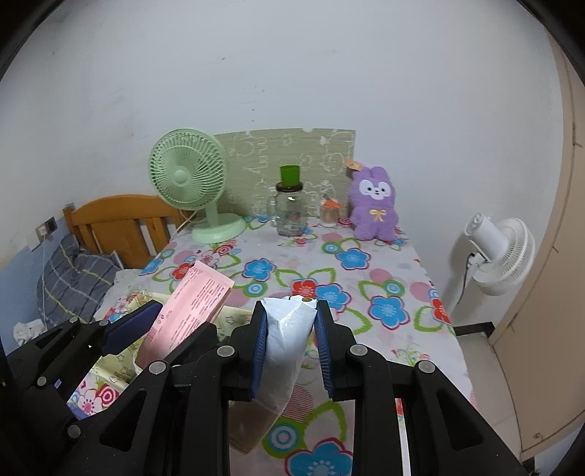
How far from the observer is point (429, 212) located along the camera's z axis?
26.50 inches

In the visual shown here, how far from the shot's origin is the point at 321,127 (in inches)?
23.09

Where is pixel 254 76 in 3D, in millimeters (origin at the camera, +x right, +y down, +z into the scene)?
(-107, -514, 512)

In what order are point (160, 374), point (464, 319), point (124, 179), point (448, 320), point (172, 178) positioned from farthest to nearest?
point (464, 319), point (124, 179), point (172, 178), point (448, 320), point (160, 374)

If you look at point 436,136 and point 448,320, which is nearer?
point 448,320

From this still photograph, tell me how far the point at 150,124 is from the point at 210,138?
0.411 metres

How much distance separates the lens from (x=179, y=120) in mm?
596

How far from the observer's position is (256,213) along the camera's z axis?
76.0 cm

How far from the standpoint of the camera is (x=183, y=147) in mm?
434

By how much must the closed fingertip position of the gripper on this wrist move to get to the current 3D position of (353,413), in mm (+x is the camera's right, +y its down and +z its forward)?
(80, 175, 99)

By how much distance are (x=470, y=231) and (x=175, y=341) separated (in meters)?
0.796

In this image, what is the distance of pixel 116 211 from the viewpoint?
0.769 m

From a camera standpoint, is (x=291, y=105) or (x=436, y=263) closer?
(x=291, y=105)

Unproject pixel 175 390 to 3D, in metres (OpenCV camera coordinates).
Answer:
(-0.041, 0.050, 0.062)

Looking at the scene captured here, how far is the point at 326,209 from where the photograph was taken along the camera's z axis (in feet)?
2.084

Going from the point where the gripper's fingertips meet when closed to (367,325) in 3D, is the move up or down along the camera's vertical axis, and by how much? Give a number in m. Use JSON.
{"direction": "down", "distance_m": 0.091}

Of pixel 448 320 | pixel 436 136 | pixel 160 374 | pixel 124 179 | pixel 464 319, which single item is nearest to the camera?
pixel 160 374

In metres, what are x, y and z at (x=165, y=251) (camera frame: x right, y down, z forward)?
(-0.369, 0.001, 0.589)

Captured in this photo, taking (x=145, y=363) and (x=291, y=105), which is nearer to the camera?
(x=145, y=363)

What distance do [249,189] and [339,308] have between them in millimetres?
498

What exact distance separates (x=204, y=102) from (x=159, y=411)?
2.518ft

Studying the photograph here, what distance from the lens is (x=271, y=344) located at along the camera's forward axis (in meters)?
0.104

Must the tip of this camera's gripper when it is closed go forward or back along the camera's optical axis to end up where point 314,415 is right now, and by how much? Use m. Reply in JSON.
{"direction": "forward", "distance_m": 0.103}

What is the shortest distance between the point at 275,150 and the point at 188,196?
0.985 ft

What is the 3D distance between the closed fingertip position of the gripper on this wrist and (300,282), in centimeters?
33.5

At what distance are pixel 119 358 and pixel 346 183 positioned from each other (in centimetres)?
71.0

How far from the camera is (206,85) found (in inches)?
20.86
